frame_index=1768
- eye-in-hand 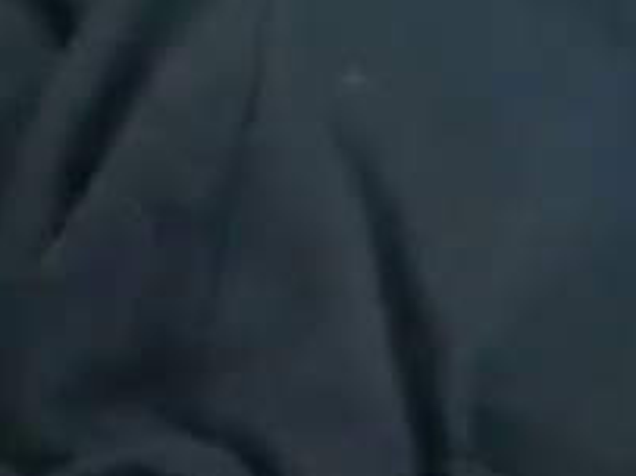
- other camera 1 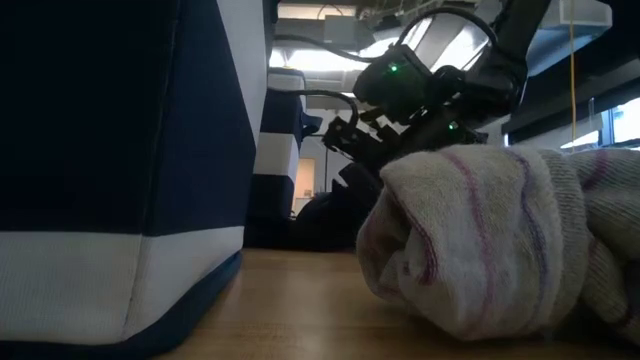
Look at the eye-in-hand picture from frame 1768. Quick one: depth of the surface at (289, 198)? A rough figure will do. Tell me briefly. 13 centimeters or so.
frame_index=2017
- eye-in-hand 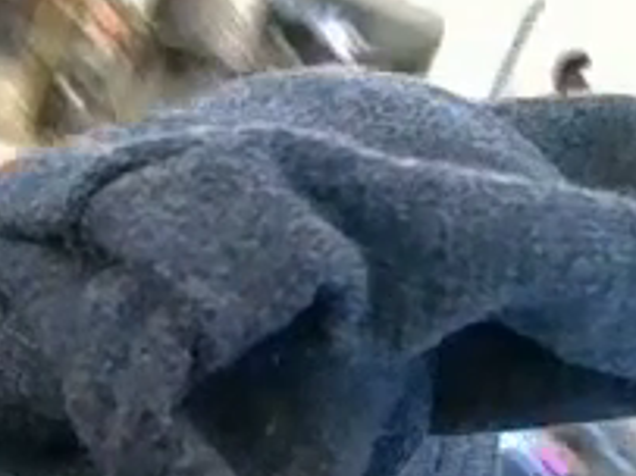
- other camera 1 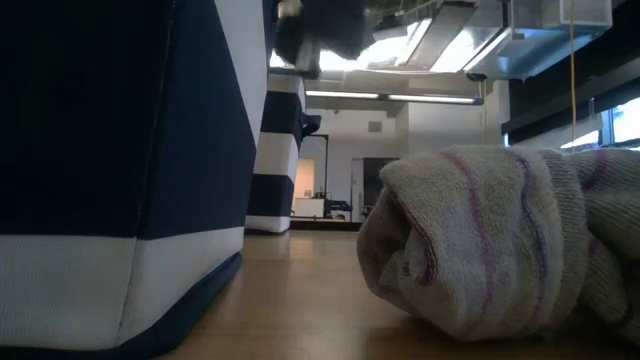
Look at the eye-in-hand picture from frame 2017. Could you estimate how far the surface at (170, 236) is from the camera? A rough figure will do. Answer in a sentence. I'd estimate 9 centimeters.
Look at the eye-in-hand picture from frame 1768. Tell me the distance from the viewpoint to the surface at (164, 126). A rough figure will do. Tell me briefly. 13 centimeters.
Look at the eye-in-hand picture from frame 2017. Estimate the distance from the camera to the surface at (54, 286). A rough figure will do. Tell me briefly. Roughly 9 centimeters from the viewpoint.
